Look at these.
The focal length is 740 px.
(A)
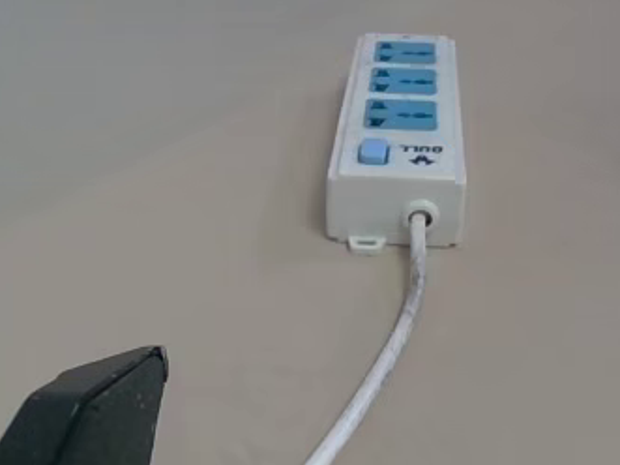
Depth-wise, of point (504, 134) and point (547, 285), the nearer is point (547, 285).
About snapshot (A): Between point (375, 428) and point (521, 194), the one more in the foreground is point (375, 428).
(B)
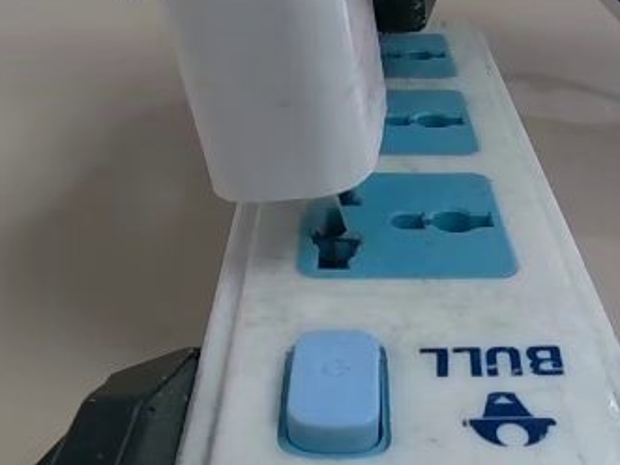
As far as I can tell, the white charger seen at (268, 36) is 8.1 centimetres from the camera.
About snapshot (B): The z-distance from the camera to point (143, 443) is 7.4 centimetres.
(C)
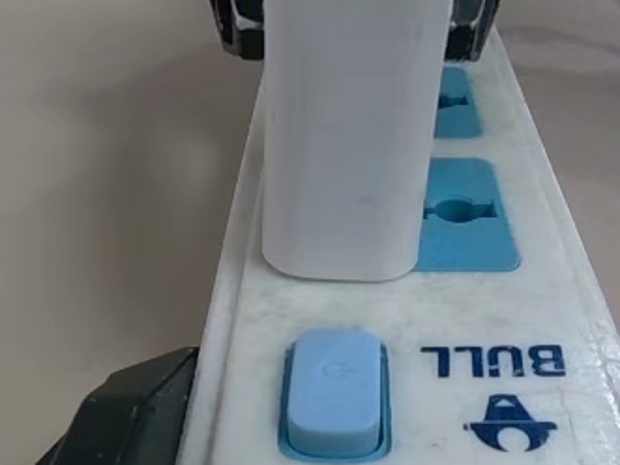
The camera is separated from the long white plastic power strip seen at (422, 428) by 8.5 centimetres.
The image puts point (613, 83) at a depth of 24.6 centimetres.
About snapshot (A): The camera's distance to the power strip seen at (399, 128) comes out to 30.6 centimetres.
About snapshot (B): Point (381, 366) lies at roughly 9.0 centimetres from the camera.
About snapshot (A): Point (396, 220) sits 28.8 centimetres from the camera.
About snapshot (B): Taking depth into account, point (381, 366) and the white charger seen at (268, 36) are 4.0 centimetres apart.
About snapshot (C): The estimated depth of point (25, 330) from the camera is 13.8 centimetres.
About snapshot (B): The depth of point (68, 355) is 14.0 centimetres.
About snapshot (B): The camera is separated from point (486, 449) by 8.0 centimetres.
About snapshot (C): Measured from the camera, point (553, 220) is 12.0 centimetres away.
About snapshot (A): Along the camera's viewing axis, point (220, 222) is 31.3 centimetres out.
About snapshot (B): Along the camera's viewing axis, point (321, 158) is 9.5 centimetres out.
